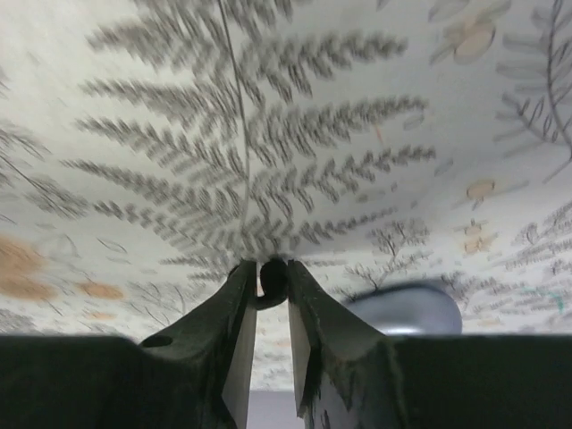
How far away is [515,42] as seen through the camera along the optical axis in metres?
0.078

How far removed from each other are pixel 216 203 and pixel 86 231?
5.3cm

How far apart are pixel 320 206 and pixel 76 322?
0.627 feet

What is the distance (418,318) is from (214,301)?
114mm

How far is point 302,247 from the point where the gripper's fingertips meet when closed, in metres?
0.015

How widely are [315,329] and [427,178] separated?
2.42 inches

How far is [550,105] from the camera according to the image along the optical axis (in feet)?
0.303

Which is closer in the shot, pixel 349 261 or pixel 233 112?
pixel 233 112

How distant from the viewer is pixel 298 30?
2.92 inches

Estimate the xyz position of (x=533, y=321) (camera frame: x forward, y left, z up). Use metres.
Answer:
(0.252, -0.160, -0.069)

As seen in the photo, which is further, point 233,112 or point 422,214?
point 422,214

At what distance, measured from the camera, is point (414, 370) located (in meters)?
0.031

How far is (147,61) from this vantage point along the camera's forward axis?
79 mm

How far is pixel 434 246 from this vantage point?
155mm

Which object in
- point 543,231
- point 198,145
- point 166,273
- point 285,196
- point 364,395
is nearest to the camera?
point 364,395

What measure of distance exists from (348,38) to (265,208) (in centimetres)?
6.4

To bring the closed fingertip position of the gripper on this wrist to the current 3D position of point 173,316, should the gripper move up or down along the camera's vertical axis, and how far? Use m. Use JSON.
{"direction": "down", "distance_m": 0.041}

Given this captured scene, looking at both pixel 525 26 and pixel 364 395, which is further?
pixel 525 26

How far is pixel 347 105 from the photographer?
91mm

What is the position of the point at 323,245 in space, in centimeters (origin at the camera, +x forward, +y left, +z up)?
(15.2, -1.4, -1.2)

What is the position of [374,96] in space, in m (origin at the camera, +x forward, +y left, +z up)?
(0.089, -0.020, 0.027)

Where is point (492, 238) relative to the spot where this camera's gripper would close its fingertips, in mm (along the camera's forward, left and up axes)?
(2, -85, 11)

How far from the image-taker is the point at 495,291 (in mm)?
204

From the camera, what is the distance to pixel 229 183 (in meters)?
0.115

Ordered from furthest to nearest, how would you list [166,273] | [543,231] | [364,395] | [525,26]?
1. [166,273]
2. [543,231]
3. [525,26]
4. [364,395]

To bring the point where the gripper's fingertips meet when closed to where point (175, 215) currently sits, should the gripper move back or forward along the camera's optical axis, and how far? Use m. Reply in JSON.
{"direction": "back", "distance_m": 0.019}

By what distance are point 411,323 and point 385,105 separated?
11.9 centimetres
